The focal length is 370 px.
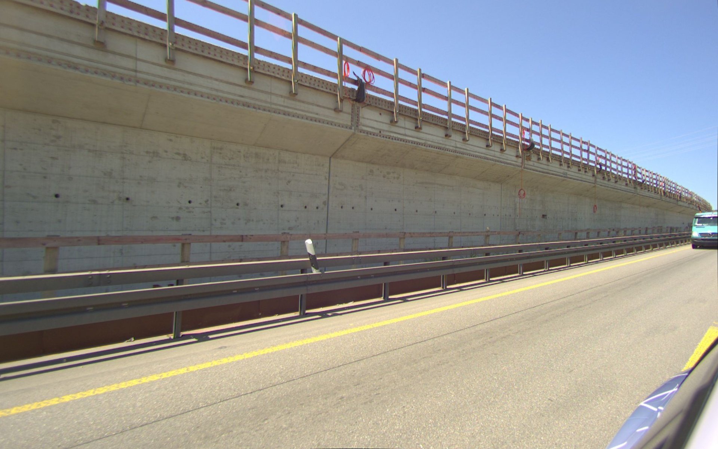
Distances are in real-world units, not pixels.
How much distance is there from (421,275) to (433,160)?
21.1 ft

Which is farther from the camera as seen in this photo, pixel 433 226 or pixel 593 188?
pixel 593 188

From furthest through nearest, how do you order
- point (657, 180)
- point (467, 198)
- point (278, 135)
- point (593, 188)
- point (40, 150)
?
point (657, 180), point (593, 188), point (467, 198), point (278, 135), point (40, 150)

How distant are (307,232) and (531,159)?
1171 cm

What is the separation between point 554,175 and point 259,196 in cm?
1582

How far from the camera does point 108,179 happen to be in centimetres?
734

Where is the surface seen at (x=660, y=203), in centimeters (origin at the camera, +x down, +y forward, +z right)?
(-165, 3825, 3158)

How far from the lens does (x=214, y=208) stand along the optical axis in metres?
8.71

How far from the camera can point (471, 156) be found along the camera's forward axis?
45.5 feet

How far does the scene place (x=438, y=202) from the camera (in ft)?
46.4

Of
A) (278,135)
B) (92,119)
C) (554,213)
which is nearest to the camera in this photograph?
(92,119)

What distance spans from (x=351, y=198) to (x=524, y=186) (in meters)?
11.4

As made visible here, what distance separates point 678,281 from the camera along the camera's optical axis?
9749 millimetres

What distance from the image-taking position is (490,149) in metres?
14.7

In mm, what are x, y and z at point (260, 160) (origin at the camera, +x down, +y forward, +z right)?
(-1468, 9440, -2388)

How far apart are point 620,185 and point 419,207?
20931 mm

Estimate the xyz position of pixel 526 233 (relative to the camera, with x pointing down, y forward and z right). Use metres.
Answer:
(0.54, 15.49, 7.18)

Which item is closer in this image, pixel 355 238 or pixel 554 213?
pixel 355 238

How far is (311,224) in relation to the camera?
10.4 metres

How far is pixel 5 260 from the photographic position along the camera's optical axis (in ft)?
20.9

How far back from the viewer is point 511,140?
15.8 meters

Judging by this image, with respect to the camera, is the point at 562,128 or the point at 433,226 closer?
the point at 433,226

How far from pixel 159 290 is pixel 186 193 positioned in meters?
2.09
